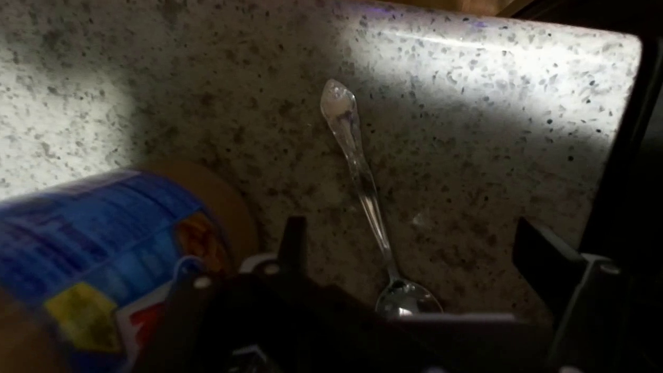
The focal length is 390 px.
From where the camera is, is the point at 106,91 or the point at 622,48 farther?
the point at 106,91

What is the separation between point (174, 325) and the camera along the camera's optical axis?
0.300ft

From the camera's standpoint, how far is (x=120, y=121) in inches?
9.00

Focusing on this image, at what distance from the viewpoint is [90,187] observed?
0.154 m

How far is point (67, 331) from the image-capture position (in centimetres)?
10.7

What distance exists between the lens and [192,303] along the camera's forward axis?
99 millimetres

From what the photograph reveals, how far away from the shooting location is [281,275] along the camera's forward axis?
113mm

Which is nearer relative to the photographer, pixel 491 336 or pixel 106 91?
pixel 491 336

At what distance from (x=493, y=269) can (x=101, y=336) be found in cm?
18.6

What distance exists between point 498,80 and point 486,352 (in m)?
0.144

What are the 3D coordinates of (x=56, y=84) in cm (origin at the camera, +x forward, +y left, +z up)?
(23.0, 16.1, 6.0)

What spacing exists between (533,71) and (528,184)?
5.6 cm

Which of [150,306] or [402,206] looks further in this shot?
[402,206]

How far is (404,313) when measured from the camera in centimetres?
22.2

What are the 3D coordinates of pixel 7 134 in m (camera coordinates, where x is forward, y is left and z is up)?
(0.246, 0.204, 0.033)

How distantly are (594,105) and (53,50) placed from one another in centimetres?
29.2

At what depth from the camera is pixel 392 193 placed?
0.212 metres

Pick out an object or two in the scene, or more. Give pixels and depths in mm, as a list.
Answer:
- silver spoon (368, 190): 212 mm
